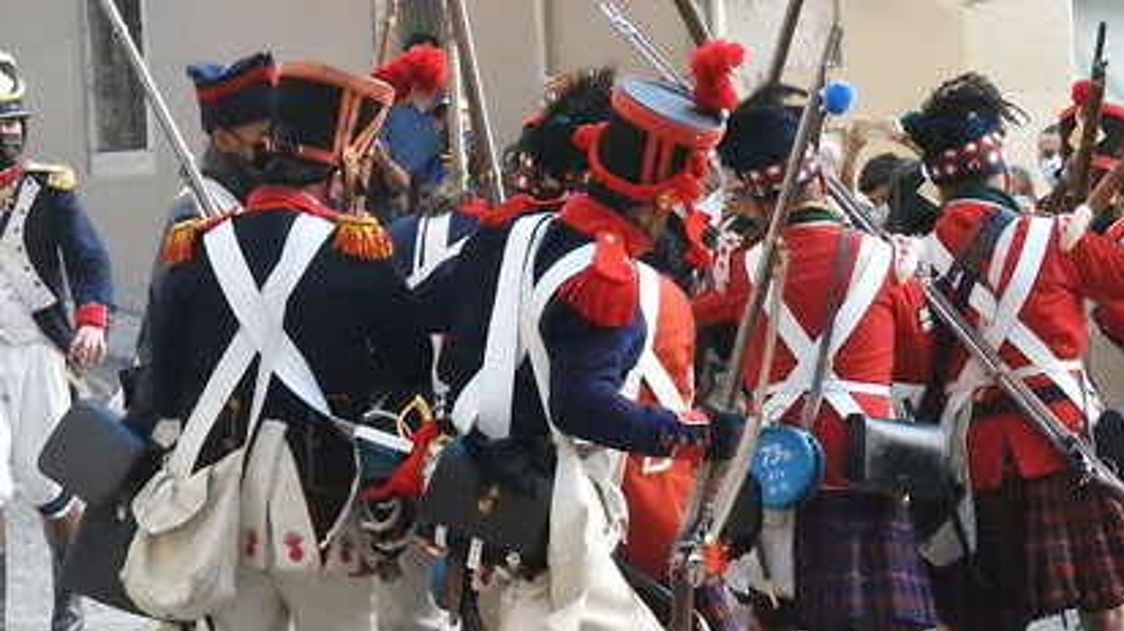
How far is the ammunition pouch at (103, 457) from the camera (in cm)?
1230.0
